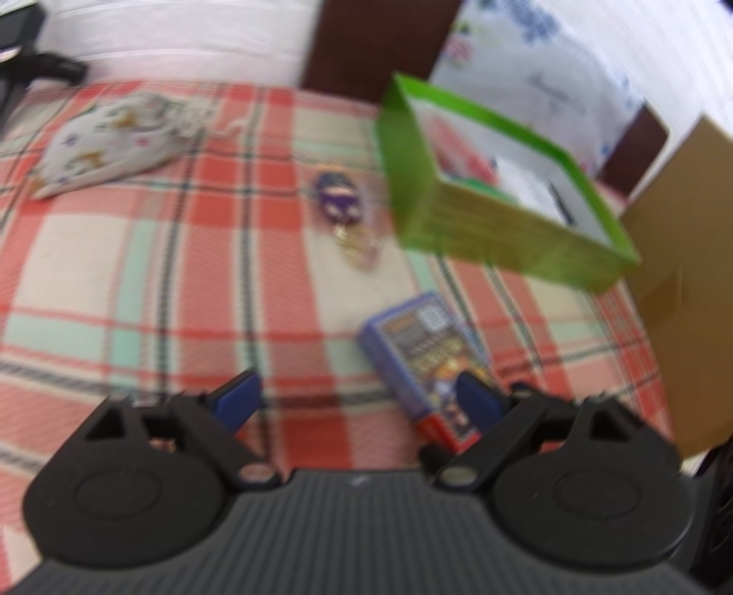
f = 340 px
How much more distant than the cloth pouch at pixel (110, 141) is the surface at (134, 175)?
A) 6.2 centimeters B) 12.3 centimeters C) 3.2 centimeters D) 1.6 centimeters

C) 3.2 centimeters

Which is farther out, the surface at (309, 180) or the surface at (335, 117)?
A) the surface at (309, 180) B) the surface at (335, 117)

B) the surface at (335, 117)

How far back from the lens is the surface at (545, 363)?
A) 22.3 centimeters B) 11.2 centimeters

A) 22.3 centimeters

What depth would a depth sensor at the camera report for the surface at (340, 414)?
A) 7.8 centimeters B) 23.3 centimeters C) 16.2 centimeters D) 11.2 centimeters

C) 16.2 centimeters

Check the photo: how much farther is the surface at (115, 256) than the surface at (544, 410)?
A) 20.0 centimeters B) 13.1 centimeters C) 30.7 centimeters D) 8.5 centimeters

D) 8.5 centimeters

